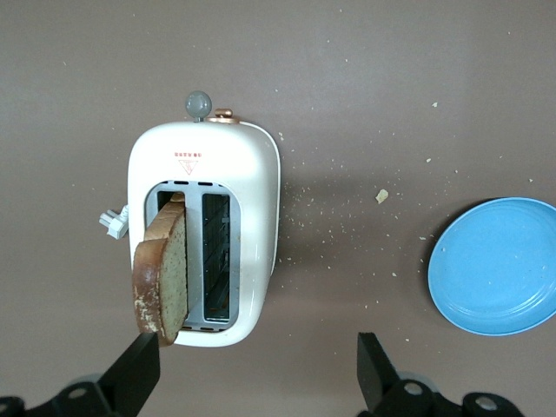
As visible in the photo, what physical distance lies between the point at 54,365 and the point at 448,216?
2.155 ft

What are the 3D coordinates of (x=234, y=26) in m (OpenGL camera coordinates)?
(-0.058, 0.229, -0.411)

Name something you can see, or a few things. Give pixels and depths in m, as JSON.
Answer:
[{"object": "white toaster", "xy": [257, 192], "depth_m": 0.301}, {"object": "blue plate", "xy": [499, 265], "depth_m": 0.461}]

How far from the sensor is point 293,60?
0.42 m

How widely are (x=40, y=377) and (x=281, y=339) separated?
41.4cm

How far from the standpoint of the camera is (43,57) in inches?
17.03

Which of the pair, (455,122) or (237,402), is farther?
(237,402)

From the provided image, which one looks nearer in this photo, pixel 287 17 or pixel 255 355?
pixel 287 17

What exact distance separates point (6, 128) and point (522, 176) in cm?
69.6

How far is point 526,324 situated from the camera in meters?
0.46

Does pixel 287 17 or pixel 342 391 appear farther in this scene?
pixel 342 391

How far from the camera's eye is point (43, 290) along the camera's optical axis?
517 mm

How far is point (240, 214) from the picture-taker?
0.990 ft

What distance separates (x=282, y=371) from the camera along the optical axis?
0.53 m

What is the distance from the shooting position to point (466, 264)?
1.518ft

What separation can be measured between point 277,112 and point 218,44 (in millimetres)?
110

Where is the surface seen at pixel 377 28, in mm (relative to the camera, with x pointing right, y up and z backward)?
(116, 222, -403)

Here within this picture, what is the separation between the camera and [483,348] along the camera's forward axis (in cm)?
49.9
